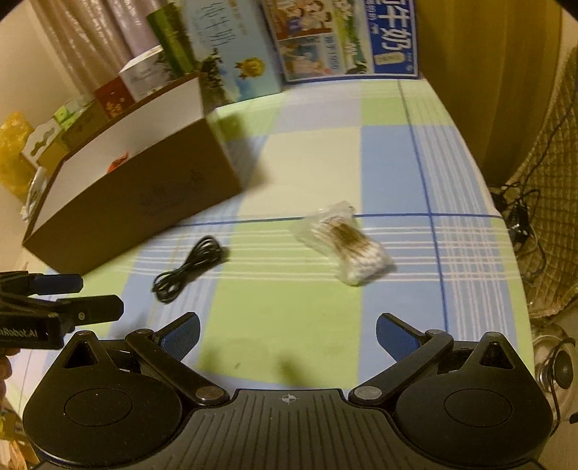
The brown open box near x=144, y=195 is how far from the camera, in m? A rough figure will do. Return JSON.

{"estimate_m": 0.29}

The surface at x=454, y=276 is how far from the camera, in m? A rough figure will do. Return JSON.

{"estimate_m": 0.22}

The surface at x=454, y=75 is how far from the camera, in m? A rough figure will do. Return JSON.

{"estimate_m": 0.46}

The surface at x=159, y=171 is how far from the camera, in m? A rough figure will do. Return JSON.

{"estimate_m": 0.27}

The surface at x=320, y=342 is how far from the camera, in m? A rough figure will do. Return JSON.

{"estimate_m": 0.22}

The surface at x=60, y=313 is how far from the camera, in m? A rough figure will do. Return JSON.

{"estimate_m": 0.12}

